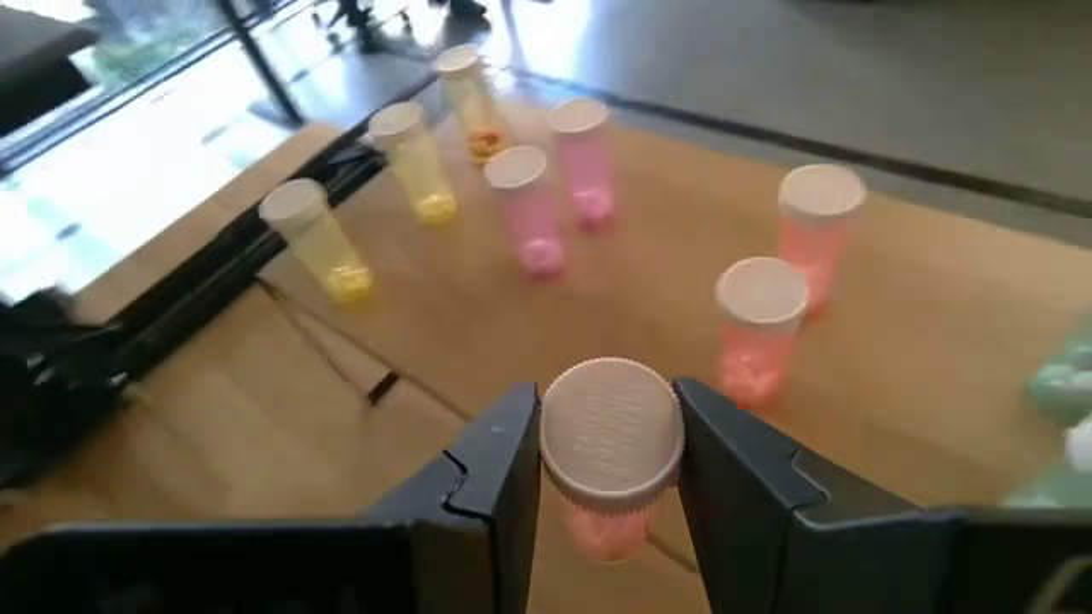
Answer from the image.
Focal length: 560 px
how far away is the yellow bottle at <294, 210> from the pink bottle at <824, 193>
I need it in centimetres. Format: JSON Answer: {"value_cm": 21.2}
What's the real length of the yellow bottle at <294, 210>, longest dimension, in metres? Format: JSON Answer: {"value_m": 0.065}
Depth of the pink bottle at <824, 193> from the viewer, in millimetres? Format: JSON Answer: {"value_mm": 187}
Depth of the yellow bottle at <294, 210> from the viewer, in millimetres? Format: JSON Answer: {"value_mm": 240}
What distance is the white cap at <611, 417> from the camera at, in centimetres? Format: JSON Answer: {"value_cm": 9.4}
